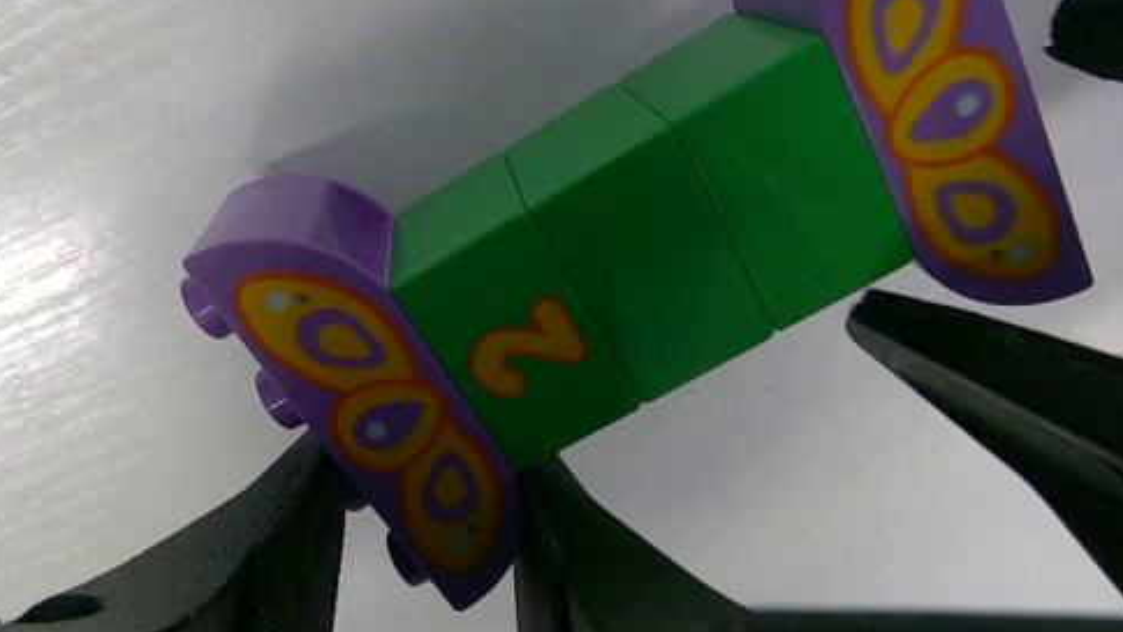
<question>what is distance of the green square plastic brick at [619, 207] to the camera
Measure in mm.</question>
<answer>106</answer>
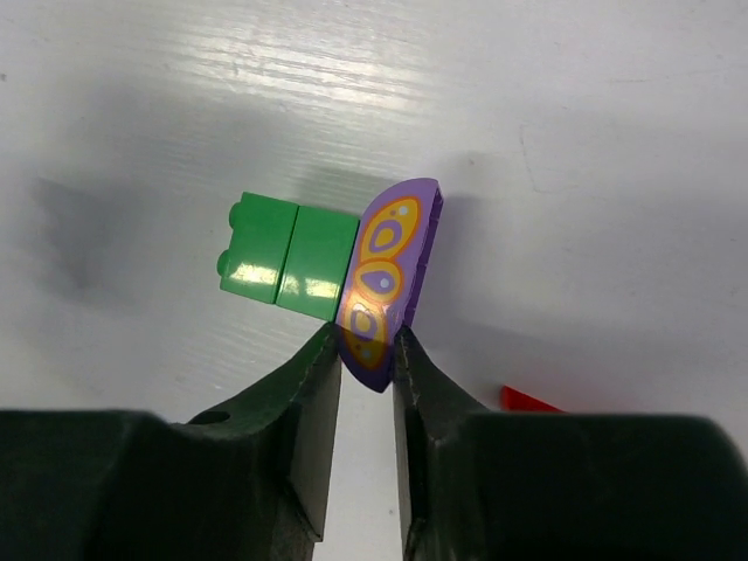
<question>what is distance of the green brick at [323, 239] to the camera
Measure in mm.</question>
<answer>139</answer>
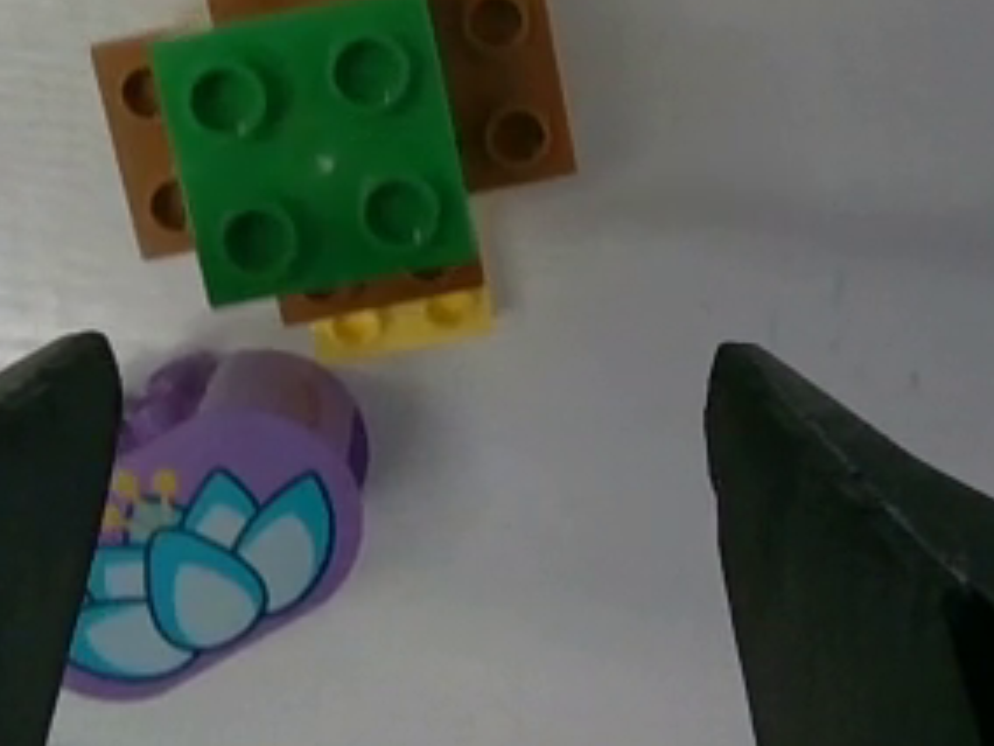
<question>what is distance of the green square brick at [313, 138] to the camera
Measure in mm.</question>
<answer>155</answer>
